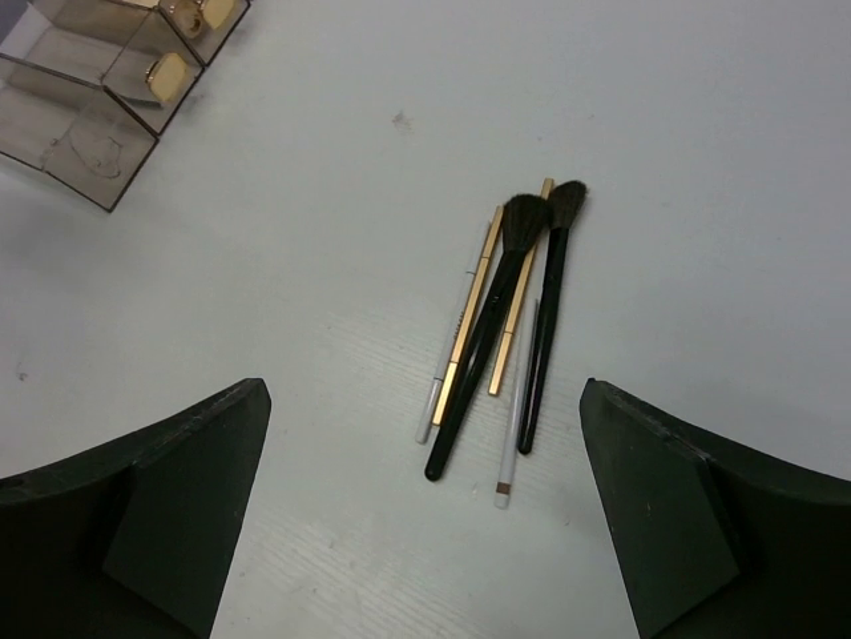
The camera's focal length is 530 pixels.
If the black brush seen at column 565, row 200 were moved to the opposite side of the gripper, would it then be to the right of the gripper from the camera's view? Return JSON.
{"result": "no"}
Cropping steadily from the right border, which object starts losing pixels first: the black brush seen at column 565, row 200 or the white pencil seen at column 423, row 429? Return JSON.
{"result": "the black brush"}
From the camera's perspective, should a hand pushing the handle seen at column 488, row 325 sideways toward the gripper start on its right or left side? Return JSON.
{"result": "right"}
